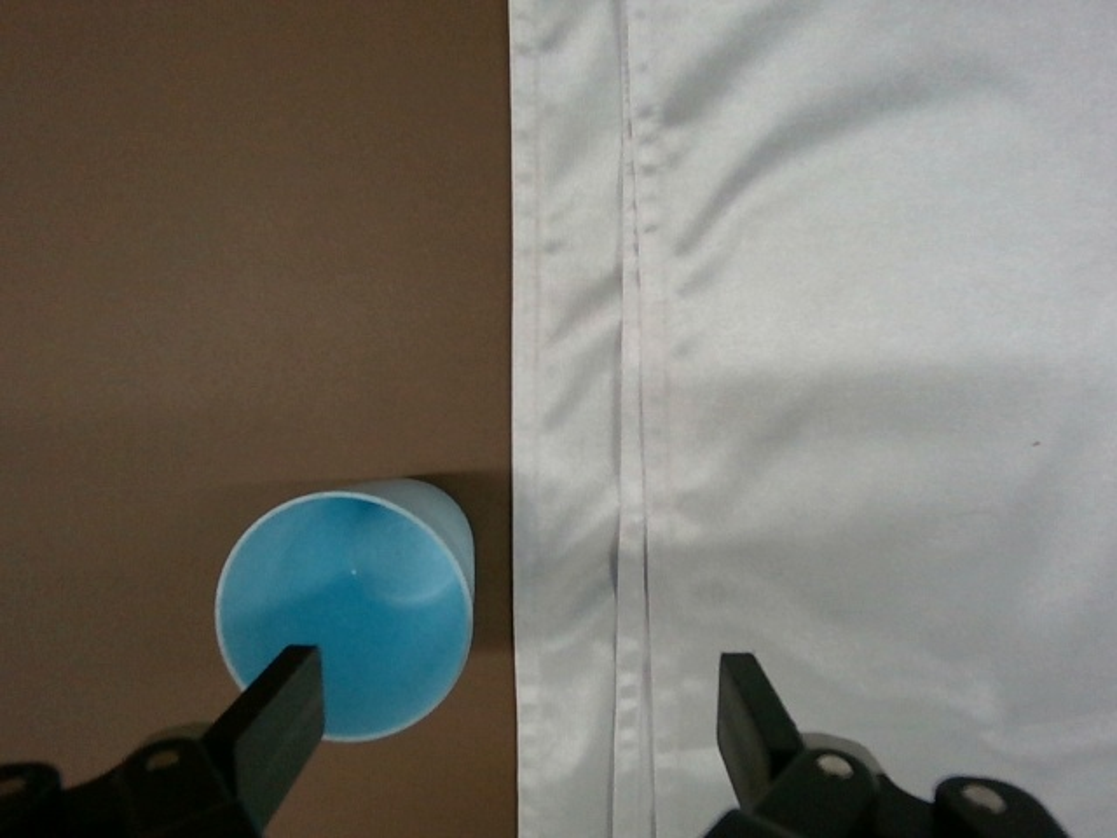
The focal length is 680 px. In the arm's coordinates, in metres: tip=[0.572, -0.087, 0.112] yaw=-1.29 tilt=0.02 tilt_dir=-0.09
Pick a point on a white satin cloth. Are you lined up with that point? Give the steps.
White satin cloth: pixel (815, 231)
Where the gripper would land: (537, 557)
Offset right in the picture ~ 0.115 m
Offset up in the picture ~ 0.131 m
Picture right, in the arm's axes = (cos(yaw), sin(yaw)) = (cos(-1.29), sin(-1.29)) = (0.277, -0.961)
Picture up, in the arm's axes = (-sin(yaw), cos(yaw)) = (0.961, 0.277)
Move = offset right * picture right + offset up * picture up = 0.115 * (0.277, -0.961) + 0.131 * (0.961, 0.277) = (0.158, -0.074) m
Target = tip + move = (0.572, -0.087) + (0.158, -0.074) = (0.730, -0.161) m
Length of the move = sqrt(0.158**2 + (-0.074)**2) = 0.174 m
Lined up (within 0.02 m)? 0.174 >= 0.02, so no
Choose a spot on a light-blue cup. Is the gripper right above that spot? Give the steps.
Light-blue cup: pixel (358, 571)
Where the gripper would land: (537, 557)
Offset right in the picture ~ -0.075 m
Offset up in the picture ~ -0.004 m
Picture right, in the arm's axes = (cos(yaw), sin(yaw)) = (cos(-1.29), sin(-1.29)) = (0.277, -0.961)
Picture up, in the arm's axes = (-sin(yaw), cos(yaw)) = (0.961, 0.277)
Move = offset right * picture right + offset up * picture up = -0.075 * (0.277, -0.961) + (-0.004) * (0.961, 0.277) = (-0.025, 0.071) m
Target = tip + move = (0.572, -0.087) + (-0.025, 0.071) = (0.547, -0.016) m
Length of the move = sqrt((-0.025)**2 + 0.071**2) = 0.075 m
Lined up (within 0.02 m)? 0.075 >= 0.02, so no
